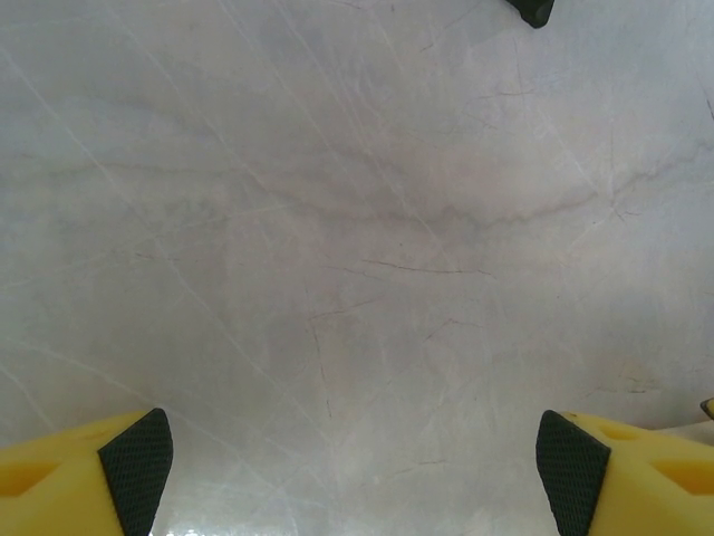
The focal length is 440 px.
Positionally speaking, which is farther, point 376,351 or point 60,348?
point 376,351

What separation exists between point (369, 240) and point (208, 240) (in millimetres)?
41

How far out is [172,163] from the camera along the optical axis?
3.83 inches

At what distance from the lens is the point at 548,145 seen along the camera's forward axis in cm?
14.1

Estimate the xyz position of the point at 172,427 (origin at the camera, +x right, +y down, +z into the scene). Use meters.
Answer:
(-0.041, 0.036, 0.100)

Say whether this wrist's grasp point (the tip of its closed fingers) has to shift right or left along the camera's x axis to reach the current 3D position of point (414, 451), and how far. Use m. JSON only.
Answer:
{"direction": "right", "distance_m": 0.018}

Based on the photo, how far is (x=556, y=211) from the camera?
14.3 cm

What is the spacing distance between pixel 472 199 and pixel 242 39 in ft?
0.25

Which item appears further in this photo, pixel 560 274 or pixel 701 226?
pixel 701 226

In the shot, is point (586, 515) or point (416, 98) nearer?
point (586, 515)

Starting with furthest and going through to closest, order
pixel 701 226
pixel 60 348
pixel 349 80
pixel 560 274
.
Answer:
pixel 701 226 > pixel 560 274 > pixel 349 80 > pixel 60 348

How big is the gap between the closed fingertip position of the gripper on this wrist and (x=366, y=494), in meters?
0.04

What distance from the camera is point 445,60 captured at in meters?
0.12

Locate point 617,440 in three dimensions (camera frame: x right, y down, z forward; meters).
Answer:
(0.046, 0.029, 0.074)

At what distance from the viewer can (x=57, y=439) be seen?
7.5 centimetres

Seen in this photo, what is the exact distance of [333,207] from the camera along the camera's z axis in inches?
4.43

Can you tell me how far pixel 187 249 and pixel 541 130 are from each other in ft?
0.37

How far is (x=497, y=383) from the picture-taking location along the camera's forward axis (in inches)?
5.37

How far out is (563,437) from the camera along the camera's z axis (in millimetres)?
82

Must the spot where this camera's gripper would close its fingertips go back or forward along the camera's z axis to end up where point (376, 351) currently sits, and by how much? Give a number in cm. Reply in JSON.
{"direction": "forward", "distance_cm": 2.6}

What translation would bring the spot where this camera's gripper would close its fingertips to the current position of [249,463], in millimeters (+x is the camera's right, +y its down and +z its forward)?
(-26, 12, 14)

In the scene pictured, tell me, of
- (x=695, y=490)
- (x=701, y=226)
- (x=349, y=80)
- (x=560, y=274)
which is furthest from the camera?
(x=701, y=226)

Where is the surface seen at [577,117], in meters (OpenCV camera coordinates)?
(0.076, -0.051, 0.145)

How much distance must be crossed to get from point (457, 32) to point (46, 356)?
5.21 inches

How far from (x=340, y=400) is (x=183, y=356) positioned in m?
0.04

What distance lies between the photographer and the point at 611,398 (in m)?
0.16

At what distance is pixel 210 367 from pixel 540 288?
104 millimetres
